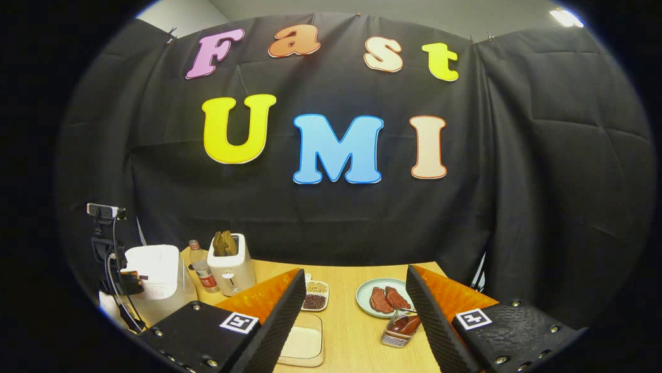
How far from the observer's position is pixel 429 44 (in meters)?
0.75

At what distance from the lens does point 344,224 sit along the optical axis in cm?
83.8

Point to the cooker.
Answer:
(151,268)

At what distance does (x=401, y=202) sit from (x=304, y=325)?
2.161ft

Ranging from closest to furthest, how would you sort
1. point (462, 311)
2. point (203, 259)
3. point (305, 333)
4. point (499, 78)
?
point (462, 311), point (305, 333), point (203, 259), point (499, 78)

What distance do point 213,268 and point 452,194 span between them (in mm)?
1012

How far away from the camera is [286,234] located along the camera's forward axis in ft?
2.71

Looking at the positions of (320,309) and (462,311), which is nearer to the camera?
(462,311)

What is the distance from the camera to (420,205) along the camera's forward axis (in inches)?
33.31

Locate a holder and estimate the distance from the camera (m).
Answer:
[397, 332], 0.336 m

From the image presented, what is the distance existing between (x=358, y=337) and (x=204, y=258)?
0.50 metres

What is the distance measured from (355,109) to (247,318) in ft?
2.72

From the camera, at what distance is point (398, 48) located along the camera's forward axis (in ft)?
2.47

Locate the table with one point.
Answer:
[352,372]

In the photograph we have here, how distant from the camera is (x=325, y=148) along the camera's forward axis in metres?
0.78

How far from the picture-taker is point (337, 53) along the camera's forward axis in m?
0.73

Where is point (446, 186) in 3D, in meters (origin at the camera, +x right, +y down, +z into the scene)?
(0.533, -0.001, 0.845)

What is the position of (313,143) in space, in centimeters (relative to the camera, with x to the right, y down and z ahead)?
(-6.8, -18.5, 77.4)

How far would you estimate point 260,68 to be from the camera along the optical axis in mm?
707

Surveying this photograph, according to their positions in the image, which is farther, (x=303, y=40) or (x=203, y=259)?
(x=303, y=40)
